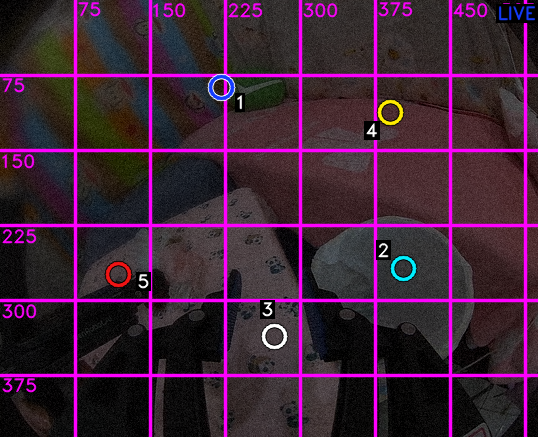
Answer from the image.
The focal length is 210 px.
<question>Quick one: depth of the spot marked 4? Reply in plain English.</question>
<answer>Roughly 57.5 centimetres.</answer>
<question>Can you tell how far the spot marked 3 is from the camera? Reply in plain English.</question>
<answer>Its depth is about 24.1 centimetres.</answer>
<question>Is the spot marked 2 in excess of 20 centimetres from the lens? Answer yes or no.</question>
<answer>yes</answer>
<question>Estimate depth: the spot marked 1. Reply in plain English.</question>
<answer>104.2 centimetres from the camera.</answer>
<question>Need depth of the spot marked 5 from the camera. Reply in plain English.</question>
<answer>Roughly 44.1 centimetres.</answer>
